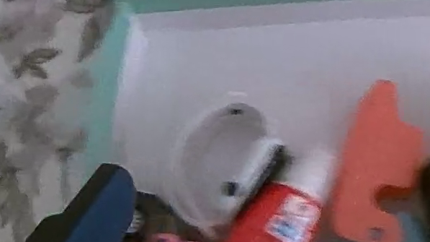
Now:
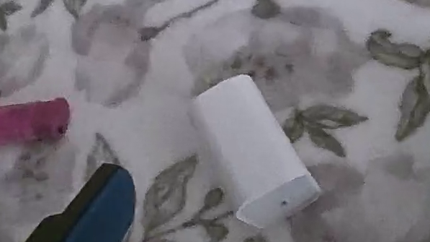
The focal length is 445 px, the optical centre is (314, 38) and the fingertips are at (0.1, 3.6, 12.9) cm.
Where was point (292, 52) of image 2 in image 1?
[23, 18]
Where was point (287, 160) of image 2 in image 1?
out of view
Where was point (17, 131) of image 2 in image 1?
out of view
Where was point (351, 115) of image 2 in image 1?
[53, 51]
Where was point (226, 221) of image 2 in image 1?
out of view
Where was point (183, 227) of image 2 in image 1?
out of view
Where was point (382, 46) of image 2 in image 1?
[75, 1]
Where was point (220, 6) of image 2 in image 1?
out of view
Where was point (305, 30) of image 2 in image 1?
[32, 2]
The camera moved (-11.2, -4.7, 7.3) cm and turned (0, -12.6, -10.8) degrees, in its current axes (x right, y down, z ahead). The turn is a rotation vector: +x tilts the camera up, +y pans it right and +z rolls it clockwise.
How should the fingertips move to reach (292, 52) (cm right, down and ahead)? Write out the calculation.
Same point in image 1: (23, 18)
Lens distortion: too large to triangulate
Depth ≈ 19.6 cm
Right of the camera = (x − centre x) × depth ÷ focal length = (292 − 314) × 19.6 ÷ 445 = -1.0 cm
Down from the camera = (y − centre y) × depth ÷ focal length = (52 − 38) × 19.6 ÷ 445 = 0.6 cm
From the fingertips = (right, down, depth) − fingertips = (-1.0, 0.6, 19.6) − (0.1, 3.6, 12.9) = (-1.1, -3.0, 6.7) cm
If I closed now, would that point be between the fingertips? no
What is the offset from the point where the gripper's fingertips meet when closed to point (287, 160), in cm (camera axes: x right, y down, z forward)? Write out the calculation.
Same point in image 1: out of view, so can't triangulate
Depth ≈ 13.2 cm
Right of the camera = (x − centre x) × depth ÷ focal length = (287 − 314) × 13.2 ÷ 445 = -0.8 cm
Down from the camera = (y − centre y) × depth ÷ focal length = (160 − 38) × 13.2 ÷ 445 = 3.6 cm
From the fingertips = (right, down, depth) − fingertips = (-0.8, 3.6, 13.2) − (0.1, 3.6, 12.9) = (-0.9, 0.0, 0.3) cm
If I closed now, would that point be between the fingertips? yes
